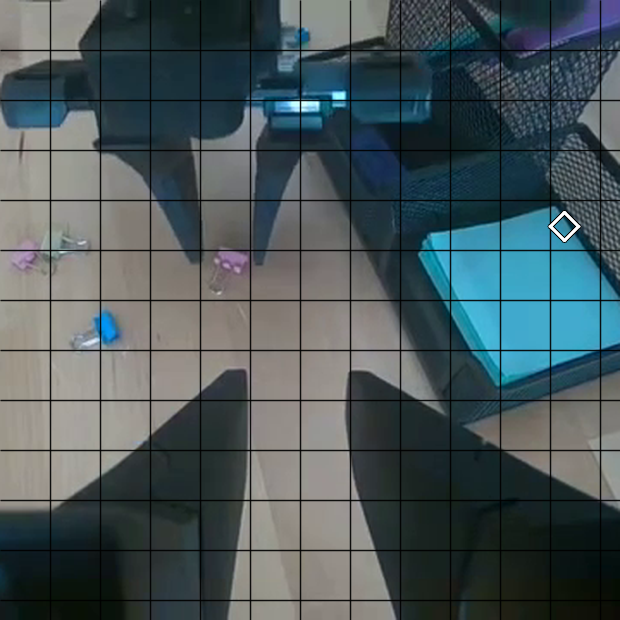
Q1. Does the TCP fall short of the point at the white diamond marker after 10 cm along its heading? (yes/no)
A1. Yes.

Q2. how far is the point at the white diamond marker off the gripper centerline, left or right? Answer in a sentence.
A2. The horizontal offset in the image from the tool tip to the point at the white diamond marker is 14.3 cm right.

